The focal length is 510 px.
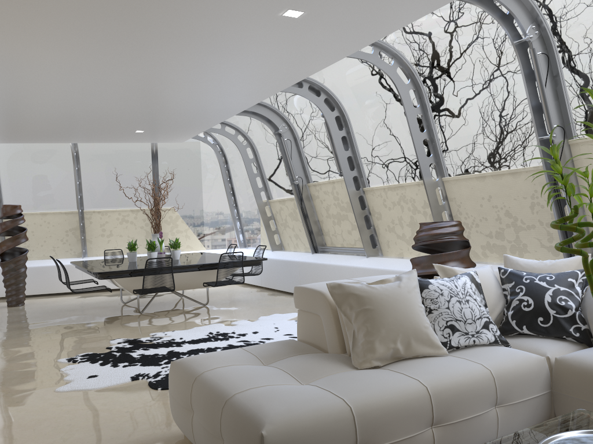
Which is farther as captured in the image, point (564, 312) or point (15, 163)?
point (15, 163)

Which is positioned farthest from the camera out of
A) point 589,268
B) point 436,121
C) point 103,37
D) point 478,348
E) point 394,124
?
point 394,124

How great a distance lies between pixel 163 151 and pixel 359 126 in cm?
529

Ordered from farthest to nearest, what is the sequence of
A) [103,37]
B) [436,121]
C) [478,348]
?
[436,121] > [103,37] > [478,348]

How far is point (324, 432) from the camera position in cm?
220

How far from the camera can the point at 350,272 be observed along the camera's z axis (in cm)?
740

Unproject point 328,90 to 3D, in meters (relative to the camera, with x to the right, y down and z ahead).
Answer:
(0.45, -1.82, 7.11)

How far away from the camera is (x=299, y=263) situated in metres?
8.67

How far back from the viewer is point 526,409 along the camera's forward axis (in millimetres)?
2834

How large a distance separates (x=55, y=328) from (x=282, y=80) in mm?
4491

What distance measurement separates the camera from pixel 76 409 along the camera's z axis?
375 centimetres

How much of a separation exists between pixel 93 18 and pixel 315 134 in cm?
460

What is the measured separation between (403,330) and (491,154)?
10.5ft

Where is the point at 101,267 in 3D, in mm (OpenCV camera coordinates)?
(-2783, 656, 7313)

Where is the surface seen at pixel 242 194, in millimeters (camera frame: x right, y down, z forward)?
(-1167, -599, 11189)

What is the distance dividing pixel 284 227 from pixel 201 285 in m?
2.46

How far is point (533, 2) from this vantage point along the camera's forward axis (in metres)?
4.37

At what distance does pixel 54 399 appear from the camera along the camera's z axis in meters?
3.99

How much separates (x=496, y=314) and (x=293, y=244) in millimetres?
6529

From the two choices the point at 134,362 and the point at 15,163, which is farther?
the point at 15,163

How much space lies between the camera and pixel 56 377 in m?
4.60

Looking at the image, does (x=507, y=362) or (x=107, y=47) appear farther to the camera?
(x=107, y=47)

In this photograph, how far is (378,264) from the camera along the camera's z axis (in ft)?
22.9
